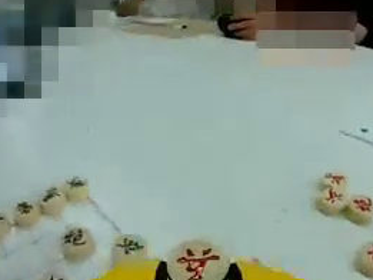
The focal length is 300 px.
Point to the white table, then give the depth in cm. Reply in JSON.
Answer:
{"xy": [204, 119], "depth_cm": 39.7}

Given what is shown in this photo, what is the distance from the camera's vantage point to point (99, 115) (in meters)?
0.42

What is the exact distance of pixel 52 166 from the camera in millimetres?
312

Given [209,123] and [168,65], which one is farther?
[168,65]

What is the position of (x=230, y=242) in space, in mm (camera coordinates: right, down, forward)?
(32, 76, 214)

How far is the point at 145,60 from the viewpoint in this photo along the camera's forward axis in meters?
0.69

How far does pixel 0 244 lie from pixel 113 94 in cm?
33.1

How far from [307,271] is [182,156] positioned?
181 millimetres

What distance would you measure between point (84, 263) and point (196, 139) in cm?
19.7

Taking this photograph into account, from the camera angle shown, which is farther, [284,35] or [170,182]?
[284,35]

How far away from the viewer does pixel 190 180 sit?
11.13 inches

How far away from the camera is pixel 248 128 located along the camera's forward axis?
369 mm

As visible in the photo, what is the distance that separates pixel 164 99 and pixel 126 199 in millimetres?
236

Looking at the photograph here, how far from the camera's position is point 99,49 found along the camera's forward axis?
0.85 metres

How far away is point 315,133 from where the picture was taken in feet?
1.14

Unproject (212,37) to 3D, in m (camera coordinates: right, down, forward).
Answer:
(0.078, -0.313, 0.885)

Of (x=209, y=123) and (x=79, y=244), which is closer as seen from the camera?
(x=79, y=244)

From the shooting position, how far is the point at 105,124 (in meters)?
0.40
